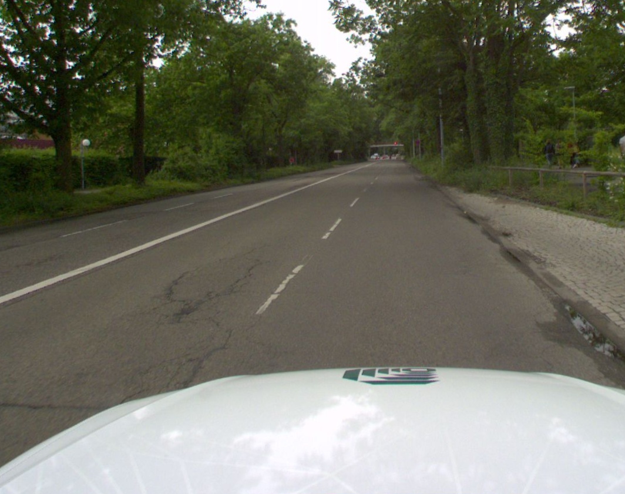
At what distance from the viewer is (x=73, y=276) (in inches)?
312

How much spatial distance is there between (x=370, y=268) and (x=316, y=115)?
62548 millimetres

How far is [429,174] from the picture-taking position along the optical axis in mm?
33156

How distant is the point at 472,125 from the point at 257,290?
1730 centimetres

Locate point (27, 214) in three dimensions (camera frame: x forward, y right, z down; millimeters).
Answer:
(18482, -8448, -1102)

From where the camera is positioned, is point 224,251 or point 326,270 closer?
point 326,270

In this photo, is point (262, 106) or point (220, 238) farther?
point (262, 106)

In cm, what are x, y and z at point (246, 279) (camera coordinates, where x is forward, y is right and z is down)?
(715, -75, 36)

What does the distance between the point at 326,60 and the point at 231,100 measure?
50.6 ft

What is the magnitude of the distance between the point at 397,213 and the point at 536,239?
5015mm

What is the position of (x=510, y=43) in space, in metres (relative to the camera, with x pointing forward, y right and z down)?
(19.56, 7.38, -7.36)

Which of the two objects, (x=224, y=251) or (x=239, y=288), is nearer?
(x=239, y=288)

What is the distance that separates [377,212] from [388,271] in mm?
6989

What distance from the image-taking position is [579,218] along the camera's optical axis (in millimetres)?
10694

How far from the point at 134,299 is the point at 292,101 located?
41.3 metres

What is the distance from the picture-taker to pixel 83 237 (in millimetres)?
12765

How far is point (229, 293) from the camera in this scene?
21.6ft

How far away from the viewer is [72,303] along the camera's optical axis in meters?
6.56

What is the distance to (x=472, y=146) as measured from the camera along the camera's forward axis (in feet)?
71.9

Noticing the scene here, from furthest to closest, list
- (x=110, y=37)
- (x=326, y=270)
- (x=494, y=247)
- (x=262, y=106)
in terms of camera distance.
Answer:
(x=262, y=106), (x=110, y=37), (x=494, y=247), (x=326, y=270)

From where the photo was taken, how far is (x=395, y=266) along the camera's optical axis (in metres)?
7.53

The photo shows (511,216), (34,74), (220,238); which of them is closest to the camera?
(220,238)

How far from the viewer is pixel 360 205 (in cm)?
1615
